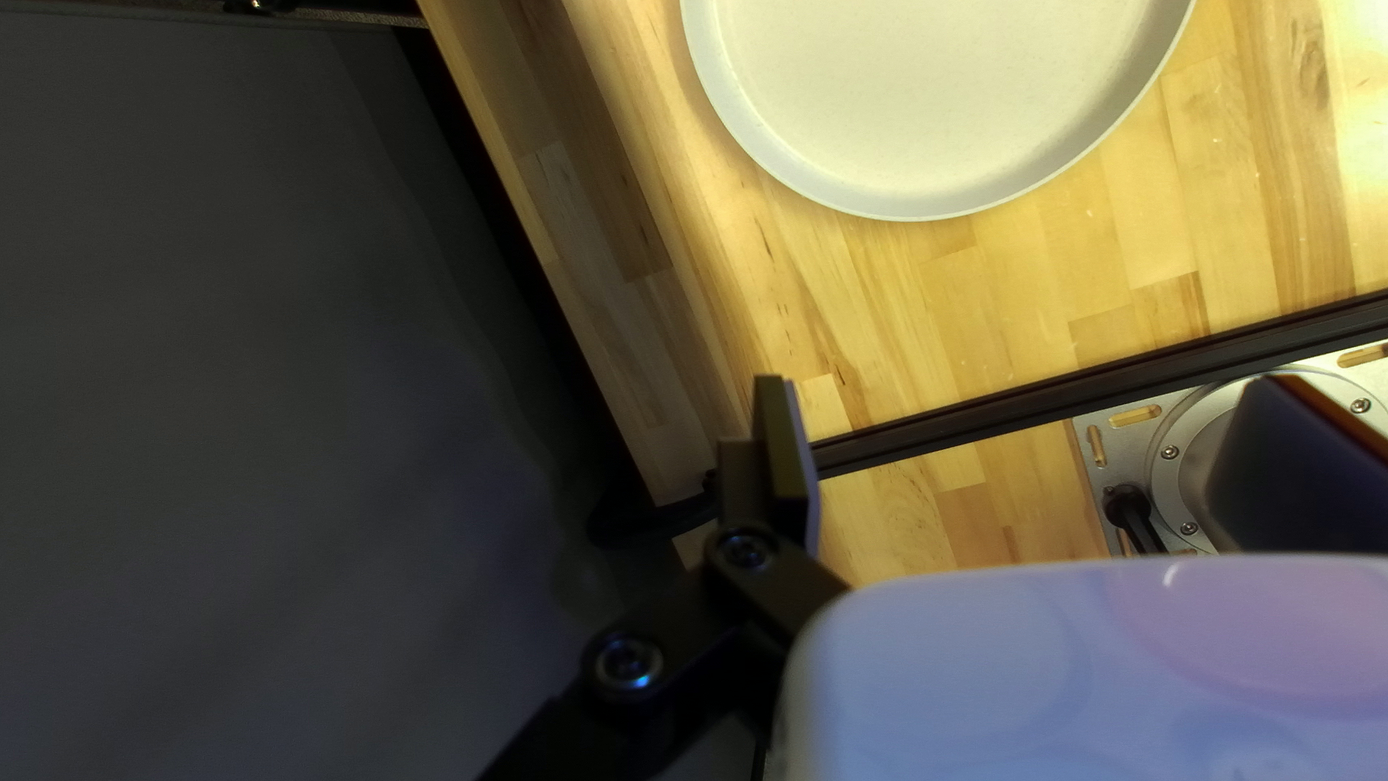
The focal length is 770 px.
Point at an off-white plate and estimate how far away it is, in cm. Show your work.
Location: (913, 107)
Edge pixels: (716, 110), (1129, 110)
Size in pixels = 1129 - 716 = 413 px
Actual size ≈ 21.4 cm
Distance = focal length × actual size / size in pixels = 770 × 21.4 / 413 = 39.9 cm
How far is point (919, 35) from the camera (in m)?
0.403
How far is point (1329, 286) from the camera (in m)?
0.413
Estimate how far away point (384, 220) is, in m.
0.541
